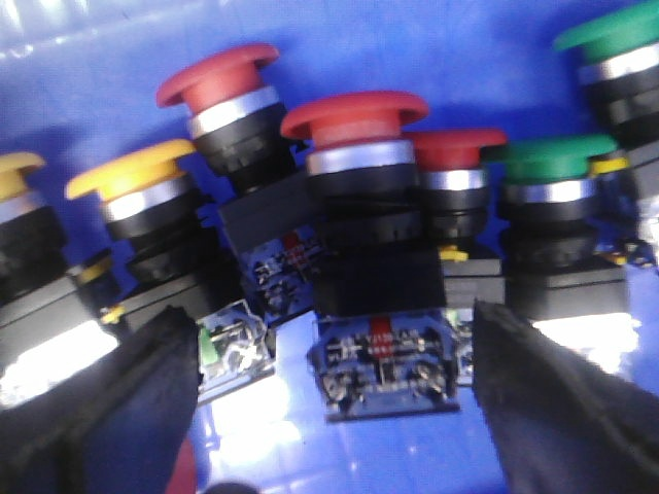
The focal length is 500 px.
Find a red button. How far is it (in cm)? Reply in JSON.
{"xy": [369, 115], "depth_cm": 12.4}
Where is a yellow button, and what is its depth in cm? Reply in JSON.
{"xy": [134, 172], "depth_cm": 14.0}
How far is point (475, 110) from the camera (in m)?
0.172
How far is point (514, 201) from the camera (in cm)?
15.3
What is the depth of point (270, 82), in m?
0.169
